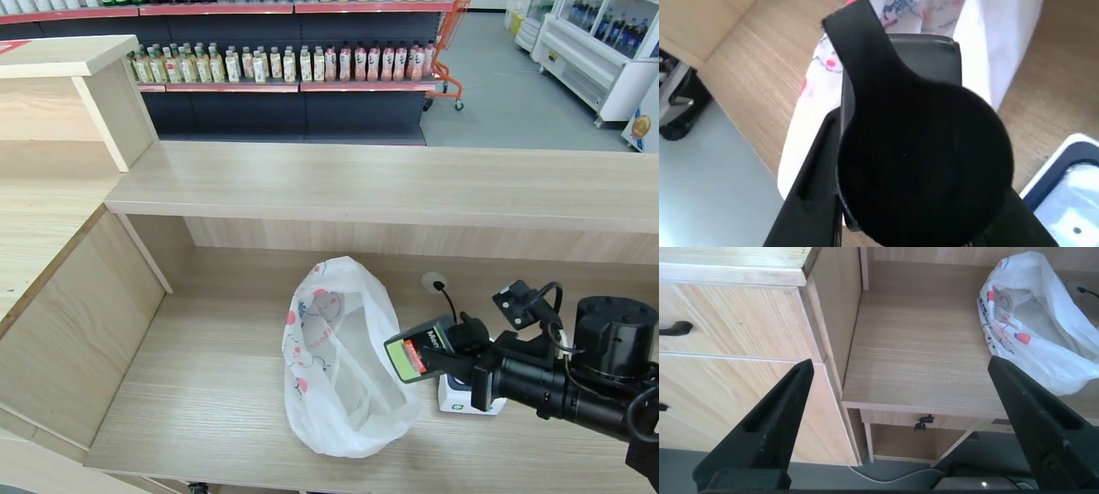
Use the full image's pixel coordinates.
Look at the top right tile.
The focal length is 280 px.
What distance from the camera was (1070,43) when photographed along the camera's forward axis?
292mm

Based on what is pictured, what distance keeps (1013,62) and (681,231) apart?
1.611 m

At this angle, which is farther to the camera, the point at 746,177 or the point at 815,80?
the point at 746,177

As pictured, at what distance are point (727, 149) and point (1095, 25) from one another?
1.530 meters

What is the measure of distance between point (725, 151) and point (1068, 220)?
5.051 ft

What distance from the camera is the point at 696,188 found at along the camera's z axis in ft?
4.487

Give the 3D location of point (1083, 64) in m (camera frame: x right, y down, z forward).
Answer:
(0.198, -0.057, 0.279)

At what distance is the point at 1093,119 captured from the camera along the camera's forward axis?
0.845 feet

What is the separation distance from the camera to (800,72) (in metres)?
0.416

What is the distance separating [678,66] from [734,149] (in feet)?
1.852

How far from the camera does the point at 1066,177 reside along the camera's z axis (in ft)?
0.639

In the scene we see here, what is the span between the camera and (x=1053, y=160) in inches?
7.93

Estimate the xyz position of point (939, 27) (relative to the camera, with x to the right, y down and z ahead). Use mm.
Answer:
(74, -119, 350)

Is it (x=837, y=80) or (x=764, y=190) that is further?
(x=764, y=190)

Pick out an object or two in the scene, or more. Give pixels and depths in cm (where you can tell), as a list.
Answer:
- scanner (915, 156)
- bag (934, 4): 36.6 cm

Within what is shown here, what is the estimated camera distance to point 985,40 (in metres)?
0.243

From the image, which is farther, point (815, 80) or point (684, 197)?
point (684, 197)

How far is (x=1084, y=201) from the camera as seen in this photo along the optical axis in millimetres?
187
